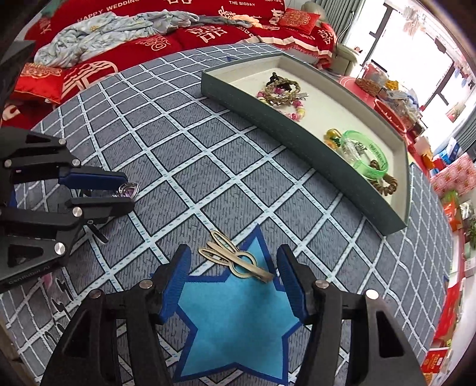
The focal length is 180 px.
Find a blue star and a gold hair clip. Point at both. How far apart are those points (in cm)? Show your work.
Blue star: pixel (240, 322), depth: about 10.9 cm
Gold hair clip: pixel (222, 252), depth: about 12.7 cm
Offset in the image plane: about 5.0 cm
Depth offset = 12.7 - 10.9 = 1.8 cm
Straight-line distance = sqrt(offset in the image plane^2 + depth offset^2) = sqrt(5.0^2 + 1.8^2) = 5.3 cm
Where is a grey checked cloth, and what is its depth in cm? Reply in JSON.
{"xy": [148, 123], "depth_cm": 17.3}
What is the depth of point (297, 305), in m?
0.074
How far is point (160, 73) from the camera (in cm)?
23.0
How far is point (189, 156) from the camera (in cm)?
16.0
